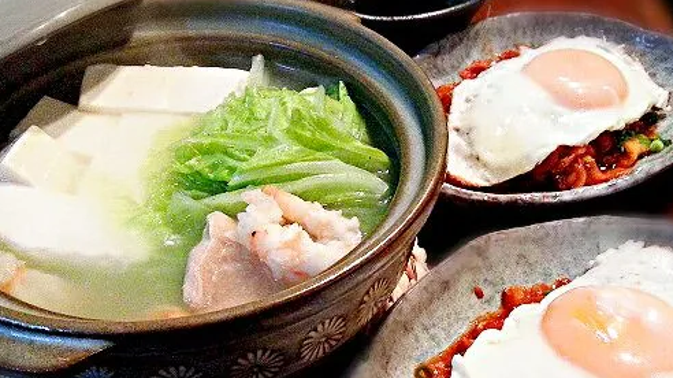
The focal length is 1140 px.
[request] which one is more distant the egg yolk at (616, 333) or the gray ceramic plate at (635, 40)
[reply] The gray ceramic plate, I'd say.
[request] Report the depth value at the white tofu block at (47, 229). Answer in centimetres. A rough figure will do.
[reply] 40 cm, roughly.
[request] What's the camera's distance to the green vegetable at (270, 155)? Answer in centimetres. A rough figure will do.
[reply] Close to 40 cm.
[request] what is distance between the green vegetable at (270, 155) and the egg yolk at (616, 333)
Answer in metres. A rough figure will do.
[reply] Looks like 0.13 m.
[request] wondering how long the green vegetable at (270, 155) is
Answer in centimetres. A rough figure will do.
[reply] Maybe 8 cm.
